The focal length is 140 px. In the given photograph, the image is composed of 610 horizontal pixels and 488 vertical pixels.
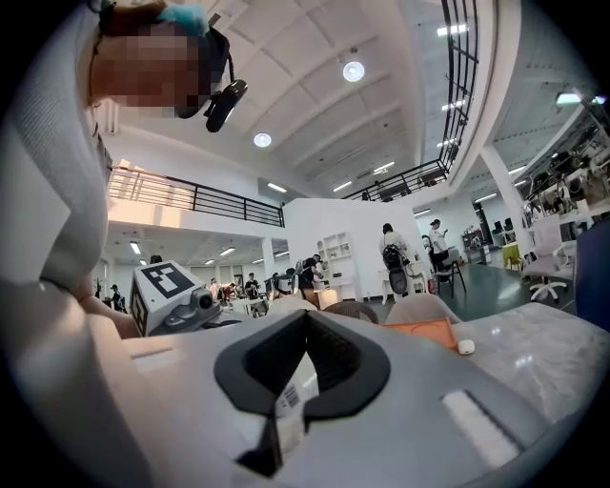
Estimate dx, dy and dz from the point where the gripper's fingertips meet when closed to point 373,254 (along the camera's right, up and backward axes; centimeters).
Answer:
(155.3, -31.4, -315.5)

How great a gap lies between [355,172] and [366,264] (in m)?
5.876

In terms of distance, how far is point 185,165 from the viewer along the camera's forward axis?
2.942m

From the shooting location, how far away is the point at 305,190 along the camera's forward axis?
23.875ft

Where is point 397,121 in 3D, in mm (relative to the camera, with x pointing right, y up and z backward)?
(3651, 4788, -4331)

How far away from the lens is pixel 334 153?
599.7 centimetres

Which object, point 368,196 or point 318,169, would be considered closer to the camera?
point 368,196

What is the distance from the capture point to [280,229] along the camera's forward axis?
4.957m

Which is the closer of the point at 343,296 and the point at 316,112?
the point at 343,296

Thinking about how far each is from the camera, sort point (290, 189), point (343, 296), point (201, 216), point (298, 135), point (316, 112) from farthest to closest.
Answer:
point (290, 189)
point (298, 135)
point (316, 112)
point (343, 296)
point (201, 216)

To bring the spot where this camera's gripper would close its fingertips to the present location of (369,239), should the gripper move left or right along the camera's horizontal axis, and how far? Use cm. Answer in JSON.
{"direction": "right", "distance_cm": 148.6}

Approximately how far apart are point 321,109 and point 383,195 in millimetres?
3859

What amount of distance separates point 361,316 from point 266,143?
15.655ft

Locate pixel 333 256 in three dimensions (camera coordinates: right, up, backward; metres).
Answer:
(0.672, -0.495, -3.860)

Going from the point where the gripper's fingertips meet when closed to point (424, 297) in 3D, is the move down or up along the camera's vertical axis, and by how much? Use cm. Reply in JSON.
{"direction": "down", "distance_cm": 24.9}

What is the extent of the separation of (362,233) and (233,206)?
3.698 metres

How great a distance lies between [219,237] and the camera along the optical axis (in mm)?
4151

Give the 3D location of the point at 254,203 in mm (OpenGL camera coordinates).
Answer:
(-1812, 1195, -4642)

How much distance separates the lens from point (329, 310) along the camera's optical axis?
126.4 centimetres

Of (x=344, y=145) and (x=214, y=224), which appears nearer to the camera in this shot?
(x=214, y=224)

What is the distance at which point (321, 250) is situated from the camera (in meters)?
4.071

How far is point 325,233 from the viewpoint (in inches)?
160.00

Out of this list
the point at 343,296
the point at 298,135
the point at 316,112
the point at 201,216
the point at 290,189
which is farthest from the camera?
the point at 290,189

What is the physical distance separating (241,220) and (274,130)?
12.007 ft

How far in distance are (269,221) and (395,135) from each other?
660.1 centimetres

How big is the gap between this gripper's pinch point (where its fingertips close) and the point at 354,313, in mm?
1326

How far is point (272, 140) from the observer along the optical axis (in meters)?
4.940
